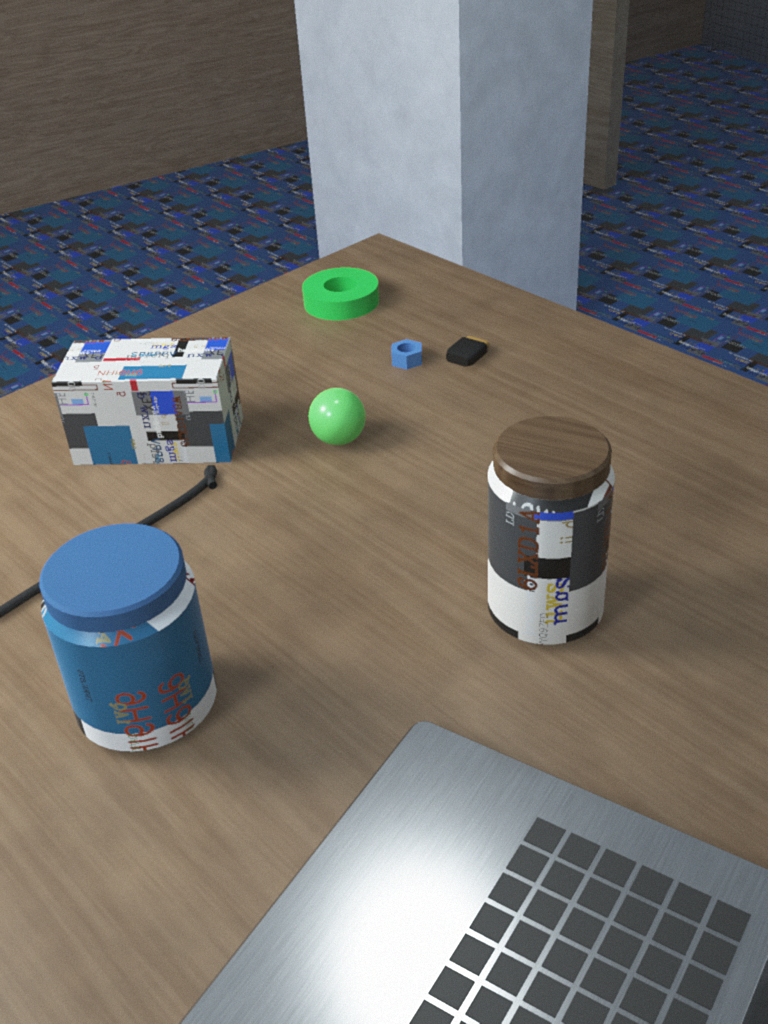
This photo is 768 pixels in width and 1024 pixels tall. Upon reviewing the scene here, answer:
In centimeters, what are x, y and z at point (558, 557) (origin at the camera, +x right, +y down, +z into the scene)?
(10.0, 2.6, 64.3)

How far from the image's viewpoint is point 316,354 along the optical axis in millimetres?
996

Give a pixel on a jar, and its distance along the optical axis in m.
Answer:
[549, 528], 0.630 m

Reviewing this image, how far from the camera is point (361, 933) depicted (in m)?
0.532

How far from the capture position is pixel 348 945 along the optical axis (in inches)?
20.75

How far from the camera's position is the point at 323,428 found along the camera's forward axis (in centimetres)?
85.6

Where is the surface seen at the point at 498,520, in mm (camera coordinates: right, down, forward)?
(66, 5, 650)

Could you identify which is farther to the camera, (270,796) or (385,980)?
(270,796)

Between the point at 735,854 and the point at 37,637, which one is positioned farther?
the point at 37,637

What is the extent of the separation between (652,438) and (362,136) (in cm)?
143.8

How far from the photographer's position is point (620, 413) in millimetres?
894

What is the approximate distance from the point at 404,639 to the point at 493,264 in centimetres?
154.9

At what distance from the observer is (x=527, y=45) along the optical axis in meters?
1.950

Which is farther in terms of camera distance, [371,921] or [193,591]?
[193,591]

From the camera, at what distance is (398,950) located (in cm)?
52.4

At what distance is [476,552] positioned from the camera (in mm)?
768

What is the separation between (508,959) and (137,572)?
27.1cm

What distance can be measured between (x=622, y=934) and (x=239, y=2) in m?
3.166
